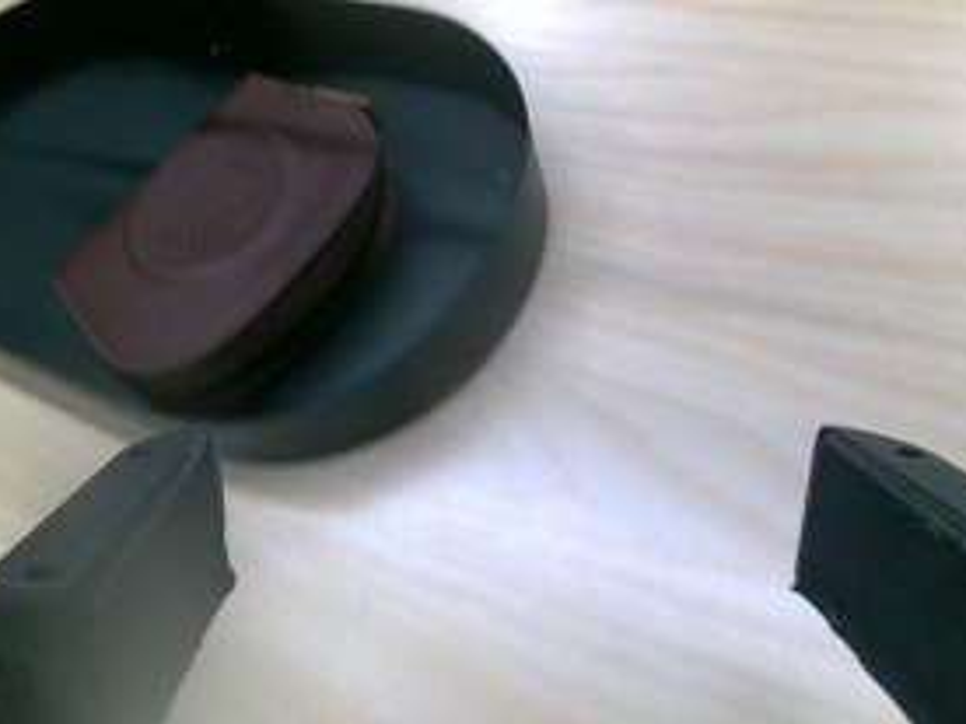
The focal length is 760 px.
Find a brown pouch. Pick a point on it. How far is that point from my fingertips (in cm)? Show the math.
Where the fingertips would meet: pixel (503, 463), depth ≈ 11.2 cm
Brown pouch: pixel (211, 281), depth ≈ 22.1 cm
Forward = object depth - fingertip depth = 22.1 - 11.2 = 10.9 cm
Right of the fingertips ≈ -7.6 cm
Down from the fingertips ≈ -4.6 cm
Straight-line distance = √(forward² + right² + down²) = √(10.9² + (-7.6)² + (-4.6)²) = 14.1 cm
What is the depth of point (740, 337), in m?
0.194
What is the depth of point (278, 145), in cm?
23.7
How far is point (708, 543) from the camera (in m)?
0.175
